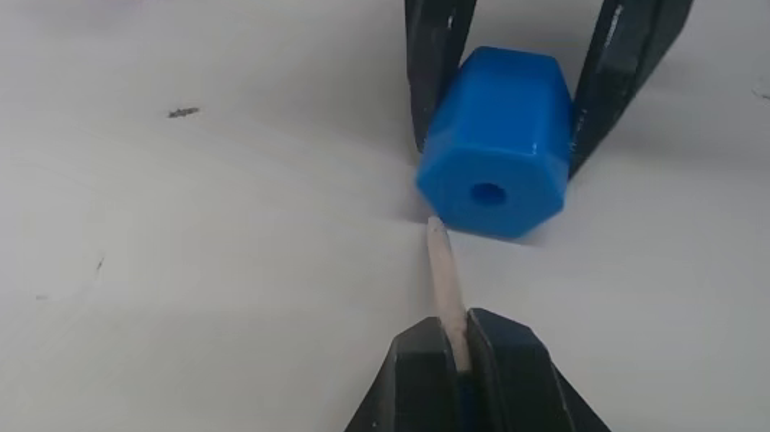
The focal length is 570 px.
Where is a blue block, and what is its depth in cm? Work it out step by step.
Position in the image: (493, 173)
Edge pixels: (483, 234), (513, 50)
Apparent size = √((513 − 483)² + (234 − 50)²) = 186 px
Actual size ≈ 3.9 cm
Depth = focal length × actual size ÷ apparent size = 570 × 3.9 ÷ 186 = 12.0 cm
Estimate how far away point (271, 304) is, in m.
0.12
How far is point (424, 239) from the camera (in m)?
0.13
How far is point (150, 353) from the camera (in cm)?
11.3
